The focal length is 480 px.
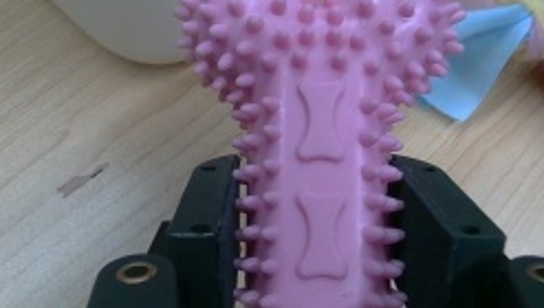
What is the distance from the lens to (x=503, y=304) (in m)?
0.068

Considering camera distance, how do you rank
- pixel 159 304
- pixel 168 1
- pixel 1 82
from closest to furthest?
pixel 159 304 < pixel 168 1 < pixel 1 82

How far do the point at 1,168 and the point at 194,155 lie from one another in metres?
0.071

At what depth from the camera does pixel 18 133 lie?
18.0cm

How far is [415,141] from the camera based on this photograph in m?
0.196

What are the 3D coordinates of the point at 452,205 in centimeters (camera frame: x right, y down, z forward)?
(2.9, 0.8, 7.8)

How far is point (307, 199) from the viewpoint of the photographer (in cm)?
7.3

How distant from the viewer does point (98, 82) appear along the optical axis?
192 millimetres

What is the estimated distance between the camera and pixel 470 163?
195 millimetres

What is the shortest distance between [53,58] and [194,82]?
0.058 m

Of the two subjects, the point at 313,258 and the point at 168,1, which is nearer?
the point at 313,258

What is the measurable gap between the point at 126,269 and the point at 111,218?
0.112m

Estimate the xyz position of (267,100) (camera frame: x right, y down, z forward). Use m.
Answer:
(-0.001, -0.008, 0.076)

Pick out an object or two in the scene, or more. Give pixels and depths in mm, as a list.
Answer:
- pink spiky bone toy [318, 168]: 74 mm

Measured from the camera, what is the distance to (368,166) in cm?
7.5

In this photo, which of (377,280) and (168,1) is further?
(168,1)

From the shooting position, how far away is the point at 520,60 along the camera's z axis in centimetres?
19.6

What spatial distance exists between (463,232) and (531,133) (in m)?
0.156
